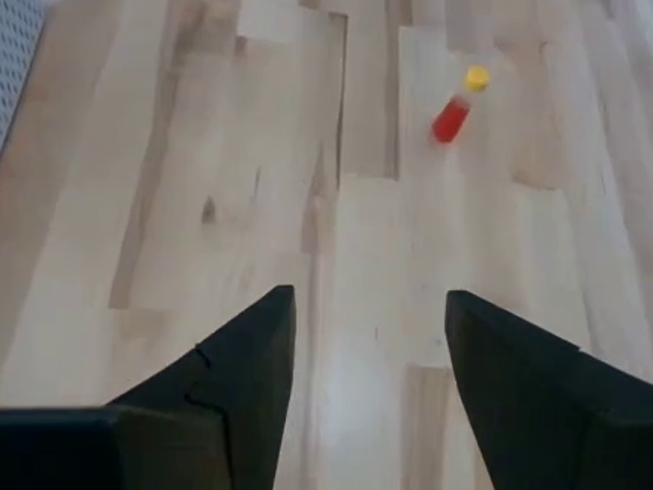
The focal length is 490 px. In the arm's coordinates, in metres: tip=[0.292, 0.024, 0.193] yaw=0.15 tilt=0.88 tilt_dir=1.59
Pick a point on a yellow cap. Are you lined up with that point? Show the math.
Yellow cap: pixel (476, 76)
Spot straight below the gripper: (295, 424)
Gap right in the image ≈ 0.106 m
Gap up in the image ≈ 0.204 m
Image right, in the arm's axes = (cos(yaw), sin(yaw)) = (cos(0.15), sin(0.15)) = (0.989, 0.149)
Image up, in the arm's axes = (-sin(yaw), cos(yaw)) = (-0.149, 0.989)
Move = gap right * image right + gap up * image up = 0.106 * (0.989, 0.149) + 0.204 * (-0.149, 0.989) = (0.074, 0.218) m
Goal = tip + move = (0.292, 0.024) + (0.074, 0.218) = (0.366, 0.242) m
Length of the move = sqrt(0.074^2 + 0.218^2) = 0.230 m
Lined up (within 0.02 m)? 0.230 >= 0.02, so no
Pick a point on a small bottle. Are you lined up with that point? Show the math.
Small bottle: pixel (449, 120)
Spot straight below the gripper: (295, 424)
Gap right in the image ≈ 0.102 m
Gap up in the image ≈ 0.203 m
Image right, in the arm's axes = (cos(yaw), sin(yaw)) = (cos(0.15), sin(0.15)) = (0.989, 0.149)
Image up, in the arm's axes = (-sin(yaw), cos(yaw)) = (-0.149, 0.989)
Move = gap right * image right + gap up * image up = 0.102 * (0.989, 0.149) + 0.203 * (-0.149, 0.989) = (0.071, 0.216) m
Goal = tip + move = (0.292, 0.024) + (0.071, 0.216) = (0.363, 0.240) m
Length of the move = sqrt(0.071^2 + 0.216^2) = 0.227 m
Lined up (within 0.02 m)? 0.227 >= 0.02, so no
